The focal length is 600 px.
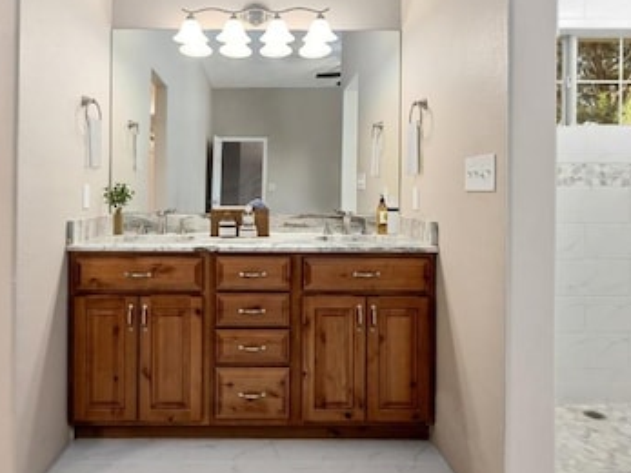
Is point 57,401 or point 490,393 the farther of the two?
point 57,401

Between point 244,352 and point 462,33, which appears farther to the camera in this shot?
point 244,352

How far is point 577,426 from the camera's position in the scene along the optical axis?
3027 millimetres

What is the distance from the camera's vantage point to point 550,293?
1.92 m

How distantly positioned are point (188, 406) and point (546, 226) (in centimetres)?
165

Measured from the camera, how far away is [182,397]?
265cm

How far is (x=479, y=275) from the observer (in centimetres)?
216

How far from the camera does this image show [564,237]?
3.25m

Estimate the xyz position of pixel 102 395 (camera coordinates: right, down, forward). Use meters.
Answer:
(-0.93, 0.69, 2.60)

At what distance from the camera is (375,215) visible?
3347mm

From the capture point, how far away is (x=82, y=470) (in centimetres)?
239

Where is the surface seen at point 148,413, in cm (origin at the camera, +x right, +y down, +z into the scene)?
(-73, 77, 263)

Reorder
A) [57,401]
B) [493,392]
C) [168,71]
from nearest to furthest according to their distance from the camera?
[493,392]
[57,401]
[168,71]

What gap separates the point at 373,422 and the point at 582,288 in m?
1.36

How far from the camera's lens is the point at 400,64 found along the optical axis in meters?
3.17

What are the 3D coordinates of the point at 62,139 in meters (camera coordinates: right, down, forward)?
(-1.05, -0.40, 2.39)

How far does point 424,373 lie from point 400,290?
0.37 meters

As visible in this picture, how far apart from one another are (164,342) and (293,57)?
5.50 feet

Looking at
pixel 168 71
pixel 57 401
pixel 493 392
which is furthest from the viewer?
pixel 168 71

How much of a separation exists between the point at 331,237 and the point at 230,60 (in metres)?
1.12

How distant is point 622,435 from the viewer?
2935 mm

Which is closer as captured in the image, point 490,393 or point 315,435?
point 490,393

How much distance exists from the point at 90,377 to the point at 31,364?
18.0 inches
